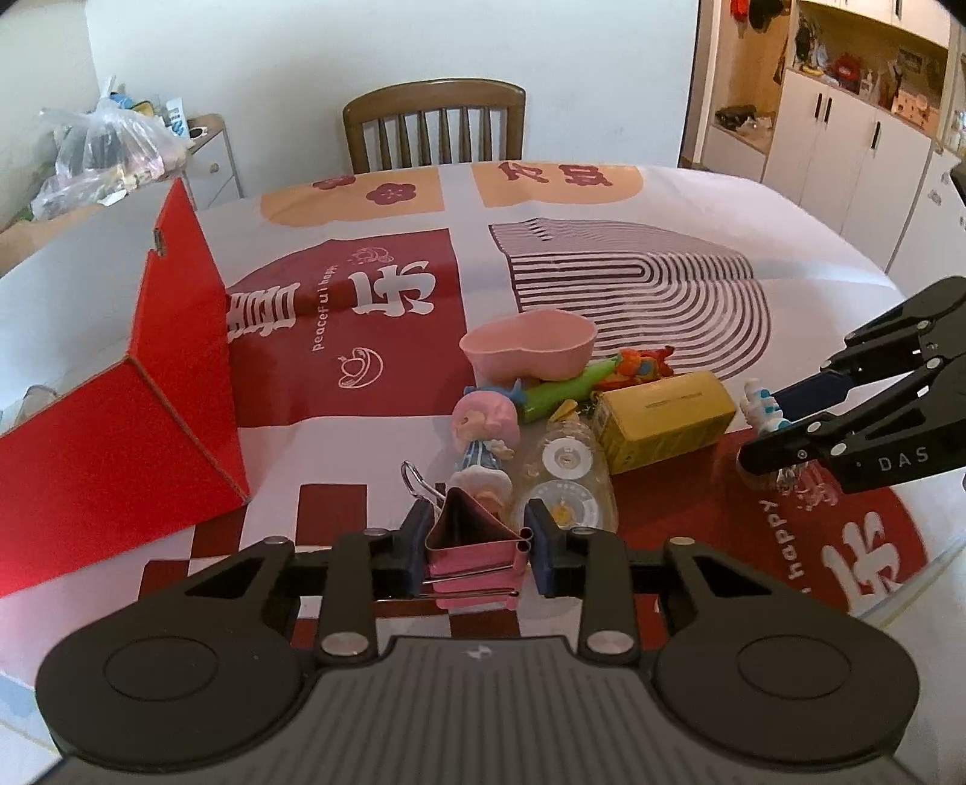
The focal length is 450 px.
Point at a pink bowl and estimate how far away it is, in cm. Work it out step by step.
Pixel: (529, 348)
Edges: (462, 350), (593, 342)
Size in pixels = √((593 - 462)² + (350 - 342)²) = 131 px
Actual size ≈ 6.9 cm
Distance = focal length × actual size / size in pixels = 450 × 6.9 / 131 = 23.7 cm
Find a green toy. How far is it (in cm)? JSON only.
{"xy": [568, 387], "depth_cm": 23.1}
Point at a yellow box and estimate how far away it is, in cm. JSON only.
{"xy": [665, 417], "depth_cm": 19.9}
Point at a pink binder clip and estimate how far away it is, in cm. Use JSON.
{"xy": [474, 562], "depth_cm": 12.2}
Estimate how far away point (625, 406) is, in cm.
20.3
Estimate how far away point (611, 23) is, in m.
0.81
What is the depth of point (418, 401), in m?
0.24
